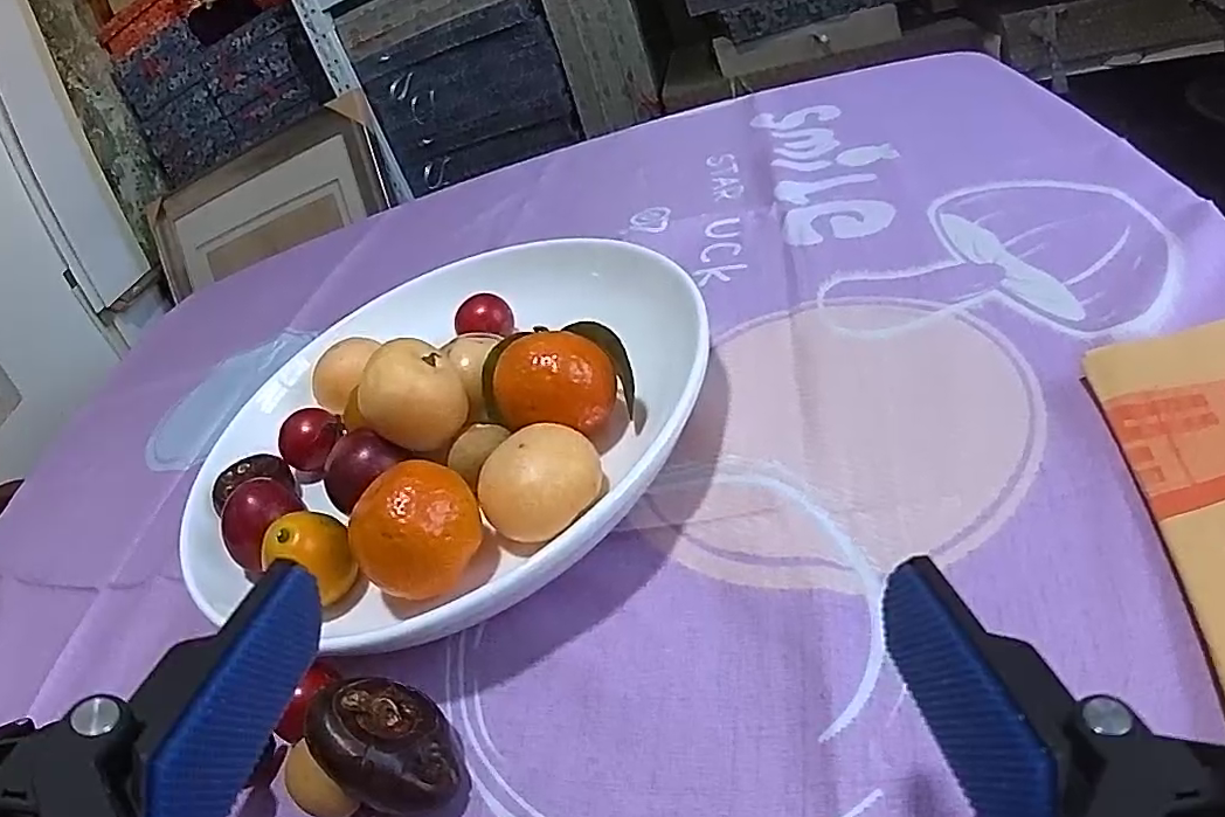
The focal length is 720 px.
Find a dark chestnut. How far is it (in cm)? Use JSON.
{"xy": [380, 736], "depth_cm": 17.5}
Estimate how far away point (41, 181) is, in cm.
120.2
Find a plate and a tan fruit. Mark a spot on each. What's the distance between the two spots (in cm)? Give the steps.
Plate: pixel (555, 283), depth ≈ 37.8 cm
Tan fruit: pixel (542, 478), depth ≈ 23.7 cm
Difference across the image ≈ 8.2 cm
Depth difference = 37.8 - 23.7 = 14.1 cm
Total distance = √(difference across the image² + depth difference²) = √(8.2² + 14.1²) = 16.3 cm
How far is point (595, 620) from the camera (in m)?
0.225
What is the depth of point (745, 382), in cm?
29.7
